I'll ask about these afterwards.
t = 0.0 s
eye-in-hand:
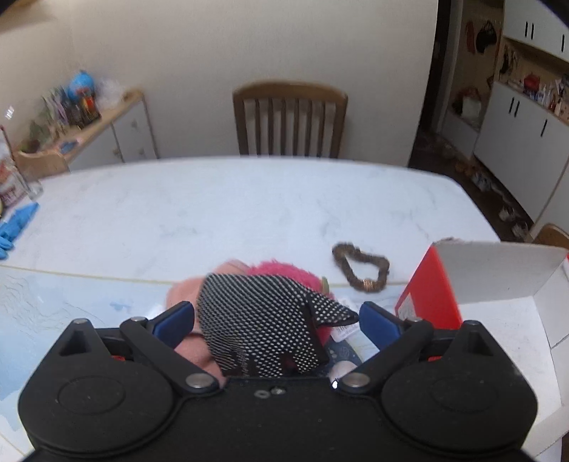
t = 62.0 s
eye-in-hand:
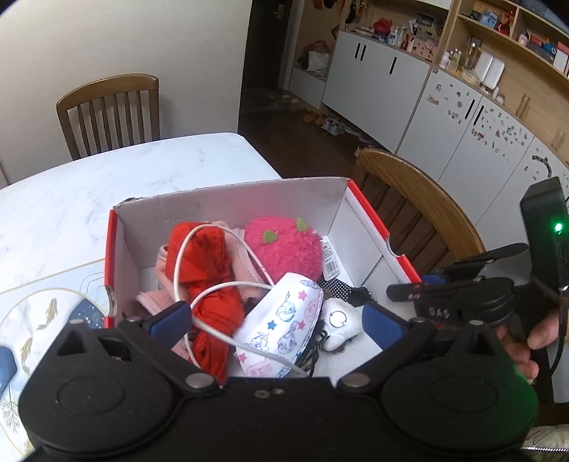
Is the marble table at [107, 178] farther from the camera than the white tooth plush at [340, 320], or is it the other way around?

marble table

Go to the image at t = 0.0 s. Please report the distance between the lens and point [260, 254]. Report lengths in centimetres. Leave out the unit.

34.5

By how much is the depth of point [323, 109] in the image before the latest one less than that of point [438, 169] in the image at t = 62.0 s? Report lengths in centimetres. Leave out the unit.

52.6

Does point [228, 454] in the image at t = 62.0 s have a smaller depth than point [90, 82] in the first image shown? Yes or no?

Yes

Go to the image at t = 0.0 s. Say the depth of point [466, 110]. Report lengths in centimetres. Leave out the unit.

182.4

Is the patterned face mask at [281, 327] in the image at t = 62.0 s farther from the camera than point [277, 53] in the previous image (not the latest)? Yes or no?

No

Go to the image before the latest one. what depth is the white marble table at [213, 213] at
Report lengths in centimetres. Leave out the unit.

40.0

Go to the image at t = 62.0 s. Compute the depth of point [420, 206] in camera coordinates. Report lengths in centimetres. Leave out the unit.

52.9

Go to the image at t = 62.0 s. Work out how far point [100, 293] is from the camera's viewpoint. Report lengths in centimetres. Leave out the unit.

26.5

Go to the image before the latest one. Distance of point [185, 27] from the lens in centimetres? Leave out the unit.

71.8

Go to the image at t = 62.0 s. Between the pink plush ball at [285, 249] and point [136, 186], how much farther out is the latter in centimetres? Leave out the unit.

14.0

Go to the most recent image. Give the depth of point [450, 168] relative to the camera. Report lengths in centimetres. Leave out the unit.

137.6

